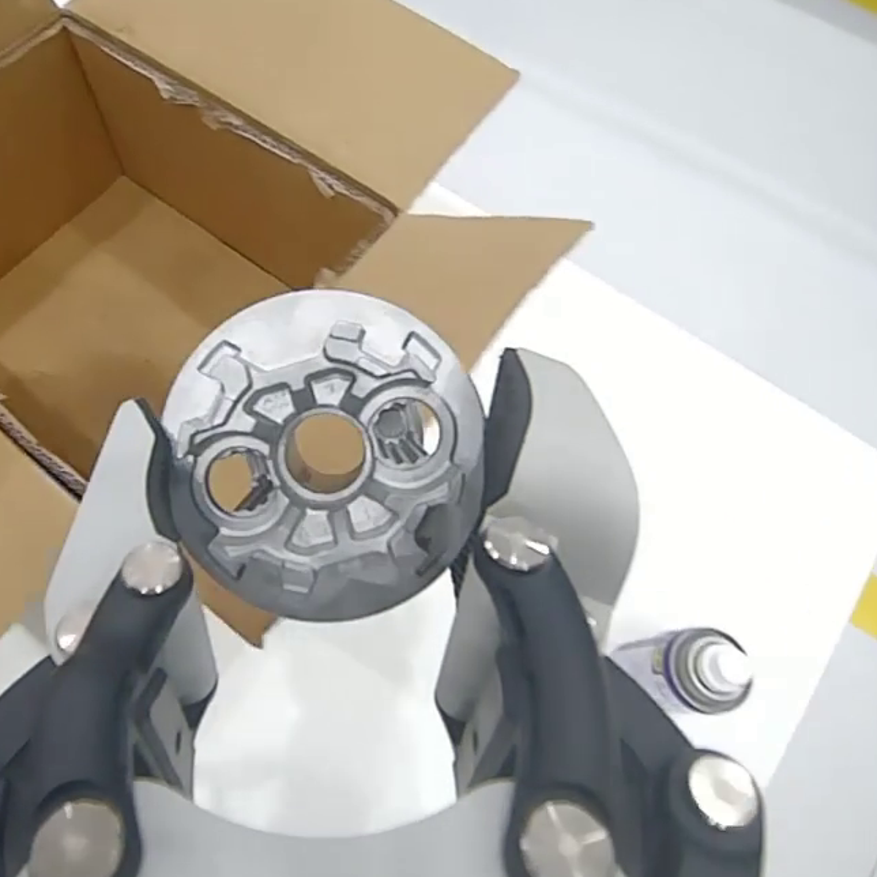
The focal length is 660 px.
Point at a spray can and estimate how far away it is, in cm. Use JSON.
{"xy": [691, 670], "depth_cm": 32.9}
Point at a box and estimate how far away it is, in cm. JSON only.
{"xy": [25, 200], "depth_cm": 52.9}
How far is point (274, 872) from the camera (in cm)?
5.6
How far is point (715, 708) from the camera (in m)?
0.322
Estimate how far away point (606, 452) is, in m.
0.094
